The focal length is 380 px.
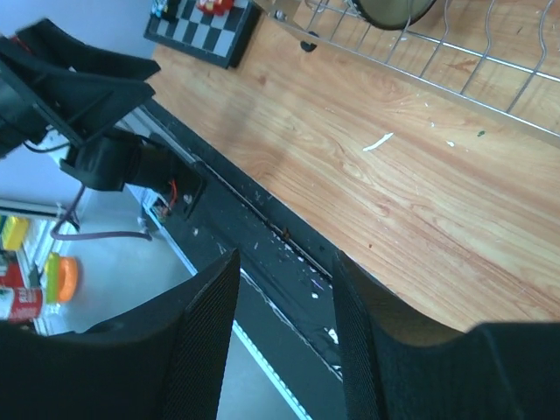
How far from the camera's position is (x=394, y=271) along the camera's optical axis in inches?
13.15

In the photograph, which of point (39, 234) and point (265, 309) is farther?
point (39, 234)

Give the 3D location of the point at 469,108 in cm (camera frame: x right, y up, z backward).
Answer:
(16.0, 8.5, -30.8)

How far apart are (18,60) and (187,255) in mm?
308

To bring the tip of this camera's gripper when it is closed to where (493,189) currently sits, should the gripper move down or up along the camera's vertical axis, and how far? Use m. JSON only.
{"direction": "up", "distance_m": 0.035}

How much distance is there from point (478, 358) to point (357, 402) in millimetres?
54

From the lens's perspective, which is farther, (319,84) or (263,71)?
(263,71)

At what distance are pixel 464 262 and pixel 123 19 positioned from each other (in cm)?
74.1

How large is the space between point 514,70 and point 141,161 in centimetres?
46.1

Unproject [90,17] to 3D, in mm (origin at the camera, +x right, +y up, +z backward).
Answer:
(-345, 352, -698)

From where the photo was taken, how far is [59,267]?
2.615 ft

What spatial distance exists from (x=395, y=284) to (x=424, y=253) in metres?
0.039

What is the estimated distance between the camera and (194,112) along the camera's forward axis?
60.0cm

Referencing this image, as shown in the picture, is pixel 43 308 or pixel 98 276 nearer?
pixel 98 276

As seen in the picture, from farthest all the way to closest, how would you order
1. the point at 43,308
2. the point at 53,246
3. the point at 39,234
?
the point at 39,234, the point at 53,246, the point at 43,308

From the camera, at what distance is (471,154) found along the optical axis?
0.303 metres

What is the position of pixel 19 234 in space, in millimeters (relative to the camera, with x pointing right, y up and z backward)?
(-717, -69, -1070)

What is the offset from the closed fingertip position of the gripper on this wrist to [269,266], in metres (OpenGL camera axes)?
(-0.013, -0.047, -0.289)

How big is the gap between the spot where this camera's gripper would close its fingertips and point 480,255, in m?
0.208

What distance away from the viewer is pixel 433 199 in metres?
0.319

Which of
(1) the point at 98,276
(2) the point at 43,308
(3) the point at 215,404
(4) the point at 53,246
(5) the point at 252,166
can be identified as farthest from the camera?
(4) the point at 53,246

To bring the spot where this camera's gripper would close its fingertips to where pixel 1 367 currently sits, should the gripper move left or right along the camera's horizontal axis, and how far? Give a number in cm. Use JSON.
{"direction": "left", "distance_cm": 2.8}

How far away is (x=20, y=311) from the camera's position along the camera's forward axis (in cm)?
75.3

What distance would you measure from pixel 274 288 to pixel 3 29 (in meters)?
0.635

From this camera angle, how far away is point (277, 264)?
43.0 cm

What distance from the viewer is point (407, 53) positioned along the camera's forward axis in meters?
0.358

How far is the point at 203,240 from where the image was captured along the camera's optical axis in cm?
52.4
